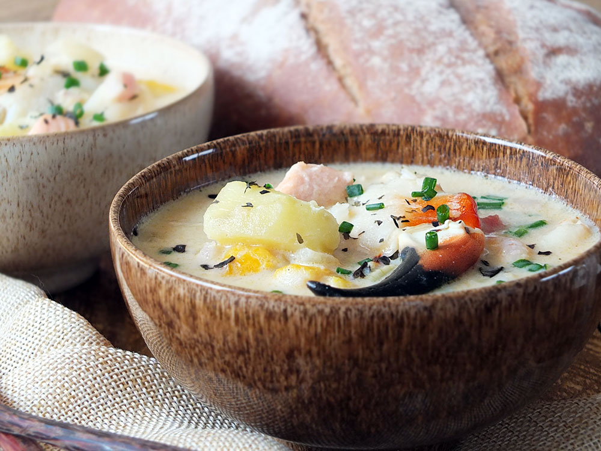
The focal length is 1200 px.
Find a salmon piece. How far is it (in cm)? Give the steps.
Pixel: (315, 183)
Edges: (282, 180), (350, 184)
Size in pixels = √((350 − 282)² + (184 − 180)²) = 68 px
True size ≈ 2.1 cm
Distance from the camera = focal length × true size ÷ size in pixels = 1200 × 2.1 ÷ 68 = 37.1 cm
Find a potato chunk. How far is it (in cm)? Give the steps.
Pixel: (269, 220)
Edges: (207, 209), (338, 232)
Size in pixels = √((338 − 207)² + (232 − 209)²) = 133 px
True size ≈ 3.7 cm
Distance from the camera = focal length × true size ÷ size in pixels = 1200 × 3.7 ÷ 133 = 33.4 cm
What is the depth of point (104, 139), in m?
0.423
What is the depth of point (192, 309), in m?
0.302
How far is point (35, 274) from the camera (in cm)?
45.3
